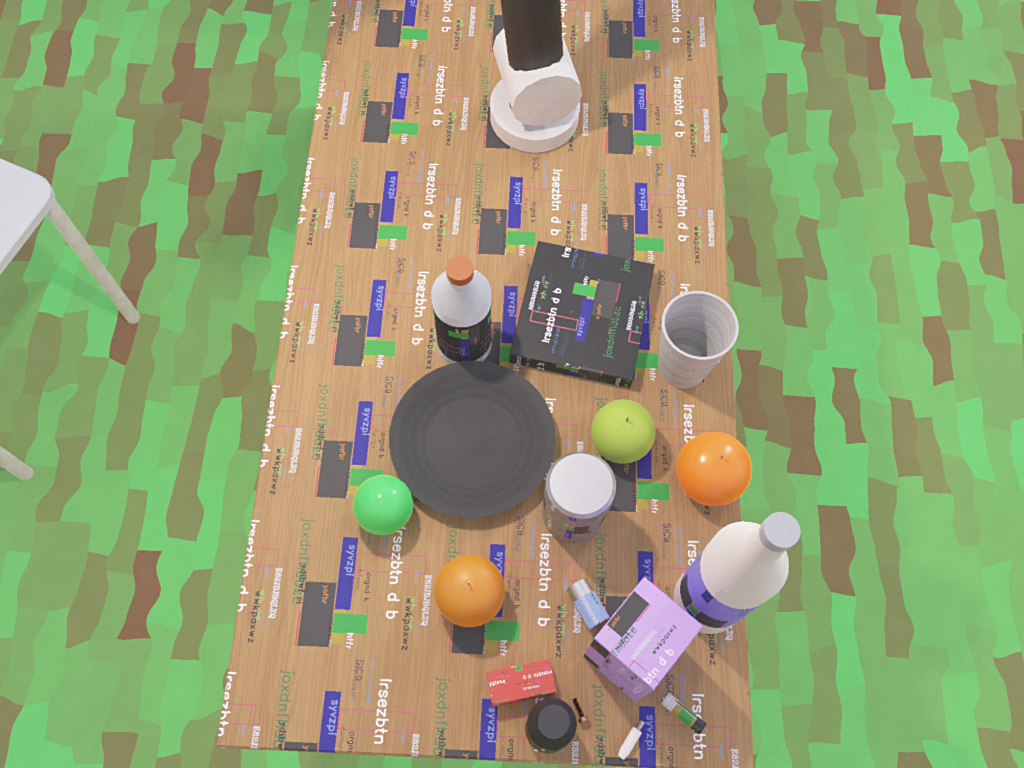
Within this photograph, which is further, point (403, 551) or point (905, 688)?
point (905, 688)

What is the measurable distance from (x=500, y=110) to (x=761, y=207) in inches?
41.32

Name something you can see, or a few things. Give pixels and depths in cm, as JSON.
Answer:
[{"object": "bottle", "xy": [737, 571], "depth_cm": 86.2}, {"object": "plug", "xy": [630, 740], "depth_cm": 99.7}]

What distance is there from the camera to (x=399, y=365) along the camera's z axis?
1.17 m

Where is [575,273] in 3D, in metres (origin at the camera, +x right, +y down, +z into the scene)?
(0.080, -0.139, 1.201)

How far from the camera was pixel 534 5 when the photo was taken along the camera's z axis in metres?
1.09

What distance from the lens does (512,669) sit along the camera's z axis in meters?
1.01

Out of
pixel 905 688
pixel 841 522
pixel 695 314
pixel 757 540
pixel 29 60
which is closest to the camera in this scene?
pixel 757 540

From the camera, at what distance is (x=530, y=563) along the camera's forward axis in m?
1.08

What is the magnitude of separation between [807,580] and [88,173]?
177.7 centimetres

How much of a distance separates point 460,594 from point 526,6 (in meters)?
0.66

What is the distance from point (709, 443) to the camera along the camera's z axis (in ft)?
3.49

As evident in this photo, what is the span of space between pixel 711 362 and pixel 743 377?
37.47 inches

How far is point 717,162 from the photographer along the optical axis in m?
1.30

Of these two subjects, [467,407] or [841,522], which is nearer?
[467,407]

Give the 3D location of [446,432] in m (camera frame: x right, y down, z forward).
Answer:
(-0.078, 0.058, 1.136)

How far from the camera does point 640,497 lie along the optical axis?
1113 millimetres

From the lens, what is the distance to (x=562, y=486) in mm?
1002
